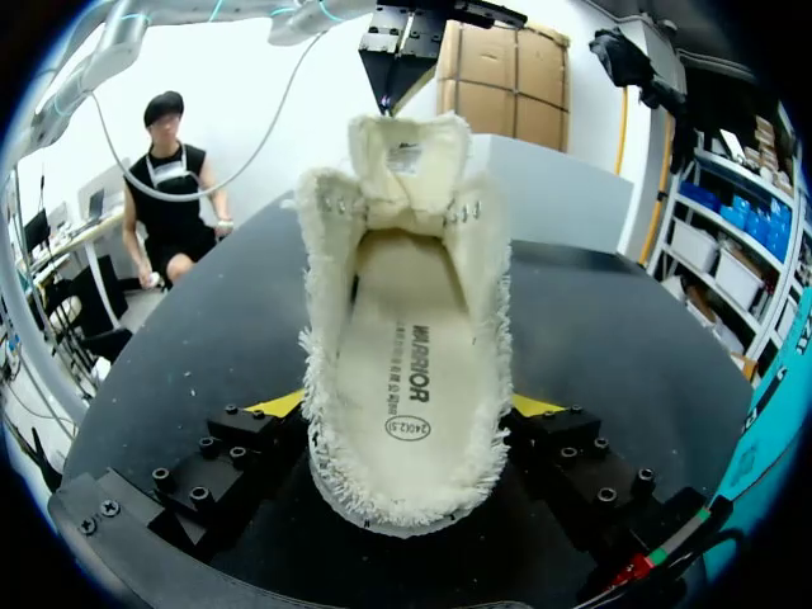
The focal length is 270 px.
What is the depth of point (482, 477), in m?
0.062
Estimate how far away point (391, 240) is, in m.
0.182
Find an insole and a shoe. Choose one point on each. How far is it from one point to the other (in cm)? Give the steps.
Insole: at (412, 373), depth ≈ 11.8 cm
Shoe: at (407, 336), depth ≈ 13.7 cm
Gap in the image plane ≈ 1.5 cm
Depth gap = 13.7 - 11.8 = 1.9 cm
Total distance = sqrt(gap in the image plane^2 + depth gap^2) = sqrt(1.5^2 + 1.9^2) = 2.4 cm
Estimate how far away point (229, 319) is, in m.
0.172
